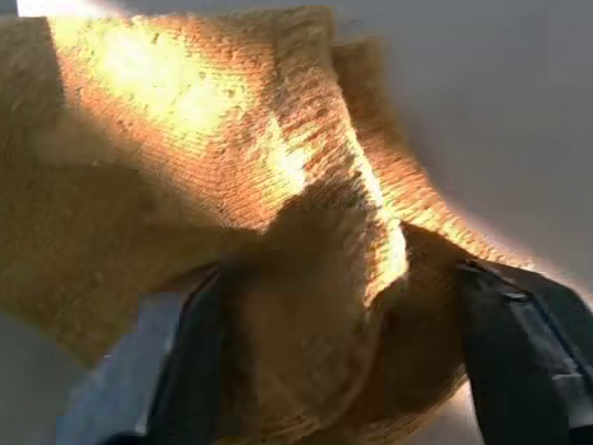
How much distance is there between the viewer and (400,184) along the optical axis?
0.336 ft

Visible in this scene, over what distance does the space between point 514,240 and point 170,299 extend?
0.071m

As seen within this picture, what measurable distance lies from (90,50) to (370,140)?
63 millimetres

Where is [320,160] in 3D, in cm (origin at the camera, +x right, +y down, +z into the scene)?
(0.5, -1.1, 9.5)

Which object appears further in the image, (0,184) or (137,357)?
(0,184)

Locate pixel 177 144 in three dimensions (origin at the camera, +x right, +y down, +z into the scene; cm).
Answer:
(-2.4, -1.6, 10.3)

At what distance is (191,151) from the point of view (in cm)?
10.2

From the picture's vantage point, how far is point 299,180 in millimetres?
95

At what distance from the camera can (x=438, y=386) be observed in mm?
89

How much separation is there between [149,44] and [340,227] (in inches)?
2.26

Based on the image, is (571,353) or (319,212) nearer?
(571,353)

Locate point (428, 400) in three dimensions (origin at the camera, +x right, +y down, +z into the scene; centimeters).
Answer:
(2.3, 3.1, 8.7)

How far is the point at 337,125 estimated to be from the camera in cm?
9.7

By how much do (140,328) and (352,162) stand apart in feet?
0.159

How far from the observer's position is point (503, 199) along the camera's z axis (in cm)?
10.8

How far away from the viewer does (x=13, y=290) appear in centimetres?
10.3

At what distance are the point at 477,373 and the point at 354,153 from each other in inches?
1.75

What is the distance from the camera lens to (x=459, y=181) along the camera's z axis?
0.108m

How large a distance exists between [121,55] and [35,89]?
0.019 m

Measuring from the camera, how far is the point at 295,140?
0.316 feet

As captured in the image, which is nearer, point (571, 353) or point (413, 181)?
point (571, 353)
